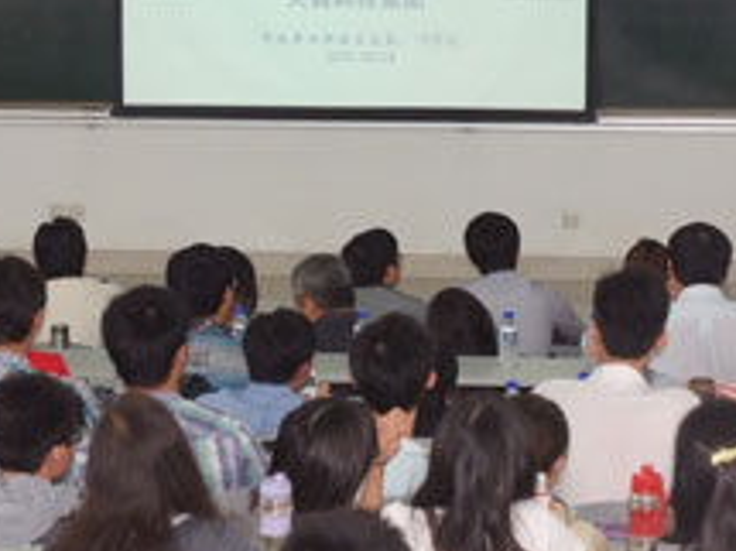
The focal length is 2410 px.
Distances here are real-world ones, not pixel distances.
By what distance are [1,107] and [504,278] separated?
14.8ft

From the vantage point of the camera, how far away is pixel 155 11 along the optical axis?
433 inches

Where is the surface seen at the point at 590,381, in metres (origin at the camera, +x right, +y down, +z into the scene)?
(0.52, 0.25, 5.58)

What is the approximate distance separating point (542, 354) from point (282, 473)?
2833 mm

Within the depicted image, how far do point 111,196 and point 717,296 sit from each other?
199 inches

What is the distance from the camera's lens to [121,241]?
11320 mm

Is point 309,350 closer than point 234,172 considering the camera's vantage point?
Yes

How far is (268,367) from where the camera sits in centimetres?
588

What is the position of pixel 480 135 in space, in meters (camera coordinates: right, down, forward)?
(0.52, -0.65, 11.08)

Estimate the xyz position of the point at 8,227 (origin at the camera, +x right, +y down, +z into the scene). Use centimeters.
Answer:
(-169, -23, 1137)

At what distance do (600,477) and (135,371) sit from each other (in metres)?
1.09

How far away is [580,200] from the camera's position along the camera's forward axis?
11101 millimetres

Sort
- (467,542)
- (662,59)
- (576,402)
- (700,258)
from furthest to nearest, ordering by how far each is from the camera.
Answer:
1. (662,59)
2. (700,258)
3. (576,402)
4. (467,542)

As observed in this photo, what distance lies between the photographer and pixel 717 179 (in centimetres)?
1105

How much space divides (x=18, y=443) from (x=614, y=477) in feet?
4.70

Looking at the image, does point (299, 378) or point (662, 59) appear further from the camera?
point (662, 59)

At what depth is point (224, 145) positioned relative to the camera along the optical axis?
11.2 meters

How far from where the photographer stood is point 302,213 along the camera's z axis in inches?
442

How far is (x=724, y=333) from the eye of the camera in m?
6.65

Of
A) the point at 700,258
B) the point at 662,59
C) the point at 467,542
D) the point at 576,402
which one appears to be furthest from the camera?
the point at 662,59

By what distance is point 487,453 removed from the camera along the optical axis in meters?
4.23

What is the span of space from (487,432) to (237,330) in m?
2.93
